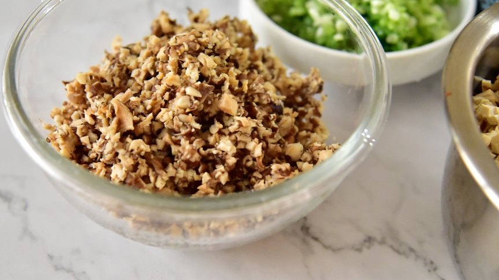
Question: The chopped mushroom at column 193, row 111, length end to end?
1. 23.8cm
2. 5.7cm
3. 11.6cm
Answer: 3. 11.6cm

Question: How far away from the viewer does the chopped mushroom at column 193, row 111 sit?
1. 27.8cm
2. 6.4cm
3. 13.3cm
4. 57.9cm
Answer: 1. 27.8cm

